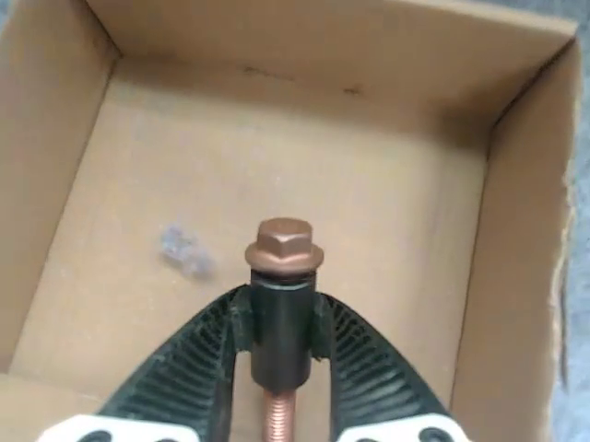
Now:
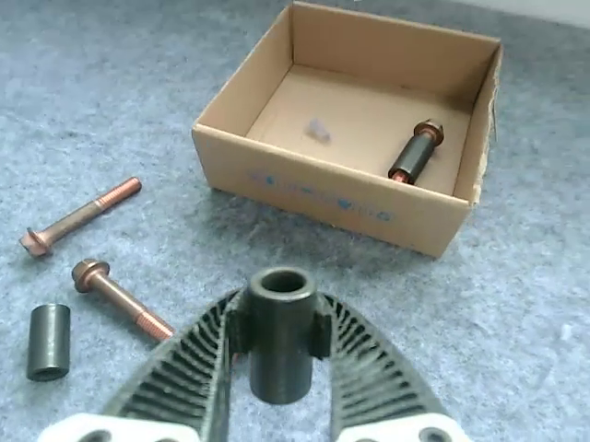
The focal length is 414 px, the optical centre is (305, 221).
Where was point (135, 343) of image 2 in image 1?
out of view
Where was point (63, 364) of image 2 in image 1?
out of view
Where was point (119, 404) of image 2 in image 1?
on the gripper
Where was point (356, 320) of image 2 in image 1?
on the gripper
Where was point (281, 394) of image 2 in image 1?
moved
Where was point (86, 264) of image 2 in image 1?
out of view
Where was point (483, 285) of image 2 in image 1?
out of view
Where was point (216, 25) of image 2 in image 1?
out of view
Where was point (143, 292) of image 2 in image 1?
out of view
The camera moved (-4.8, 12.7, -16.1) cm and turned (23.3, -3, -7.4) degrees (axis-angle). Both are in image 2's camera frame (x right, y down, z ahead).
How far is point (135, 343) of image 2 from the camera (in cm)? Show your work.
In image 1: out of view, so can't triangulate
Estimated depth ≈ 21.5 cm
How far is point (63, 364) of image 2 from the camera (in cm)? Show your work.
In image 1: out of view, so can't triangulate
Estimated depth ≈ 19.9 cm
